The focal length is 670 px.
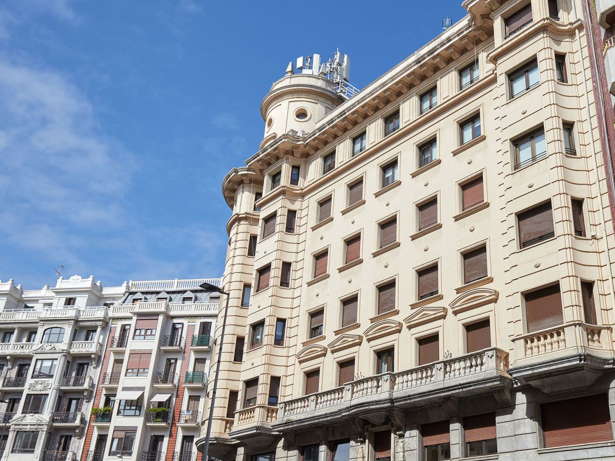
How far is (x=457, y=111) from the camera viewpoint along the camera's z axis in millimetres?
31944

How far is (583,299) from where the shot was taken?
2251 centimetres

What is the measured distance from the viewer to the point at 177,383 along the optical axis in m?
56.0

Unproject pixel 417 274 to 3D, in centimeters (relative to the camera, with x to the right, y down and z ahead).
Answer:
(490, 195, 2989)

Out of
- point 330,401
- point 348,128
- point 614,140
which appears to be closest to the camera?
point 614,140

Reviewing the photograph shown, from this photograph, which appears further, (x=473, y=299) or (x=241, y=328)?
(x=241, y=328)

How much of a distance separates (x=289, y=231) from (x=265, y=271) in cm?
274

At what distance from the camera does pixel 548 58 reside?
1067 inches

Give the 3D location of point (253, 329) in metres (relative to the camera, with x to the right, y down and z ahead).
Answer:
(-3.01, 5.51, 37.24)

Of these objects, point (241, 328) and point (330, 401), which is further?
point (241, 328)

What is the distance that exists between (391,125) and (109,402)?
37035 mm

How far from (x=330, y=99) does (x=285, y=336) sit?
17527 millimetres

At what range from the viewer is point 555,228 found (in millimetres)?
23746

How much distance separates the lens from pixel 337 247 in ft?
115

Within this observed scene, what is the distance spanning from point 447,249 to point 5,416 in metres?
49.7

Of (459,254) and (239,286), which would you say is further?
(239,286)

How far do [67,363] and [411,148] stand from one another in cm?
4348

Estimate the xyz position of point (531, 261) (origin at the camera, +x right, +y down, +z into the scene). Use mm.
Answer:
(8083, 1117, 24181)

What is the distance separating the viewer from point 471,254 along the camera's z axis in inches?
1099

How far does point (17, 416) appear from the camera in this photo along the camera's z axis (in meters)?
60.0

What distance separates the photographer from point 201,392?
54.8 metres

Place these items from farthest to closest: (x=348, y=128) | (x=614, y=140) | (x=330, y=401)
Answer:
1. (x=348, y=128)
2. (x=330, y=401)
3. (x=614, y=140)

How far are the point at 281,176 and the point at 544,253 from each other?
65.4 feet
